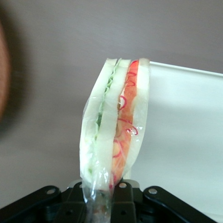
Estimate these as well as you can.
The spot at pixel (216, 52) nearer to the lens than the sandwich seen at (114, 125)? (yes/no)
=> no
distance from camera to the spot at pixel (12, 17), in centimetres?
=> 27.6 cm
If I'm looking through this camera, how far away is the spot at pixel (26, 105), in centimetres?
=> 30.3 cm
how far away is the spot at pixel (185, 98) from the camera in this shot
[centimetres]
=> 27.6 cm
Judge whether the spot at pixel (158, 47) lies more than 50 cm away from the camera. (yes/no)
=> no
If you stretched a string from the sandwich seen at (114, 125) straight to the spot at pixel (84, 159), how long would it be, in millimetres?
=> 30 mm
